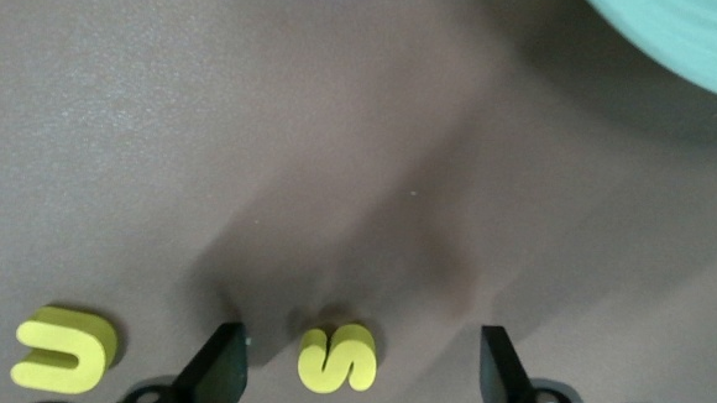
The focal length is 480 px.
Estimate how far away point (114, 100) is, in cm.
12.5
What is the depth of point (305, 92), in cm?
12.9
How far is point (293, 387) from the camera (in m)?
0.158
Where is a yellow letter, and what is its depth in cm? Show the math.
Position in the image: (352, 349)
Endpoints: (298, 360), (374, 357)
Size in the image = sqrt((374 - 298)**2 + (360 - 357)**2) = 76 px
Actual size ~ 2.4 cm
Depth = focal length * actual size / size in the image = 480 * 2.4 / 76 = 15.2 cm
